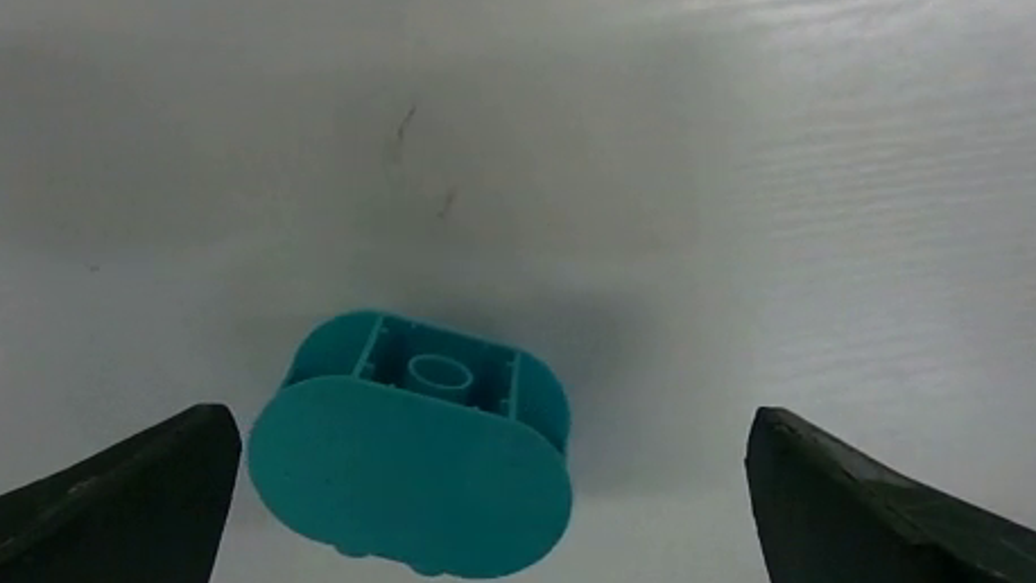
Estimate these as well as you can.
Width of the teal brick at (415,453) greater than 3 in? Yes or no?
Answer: No.
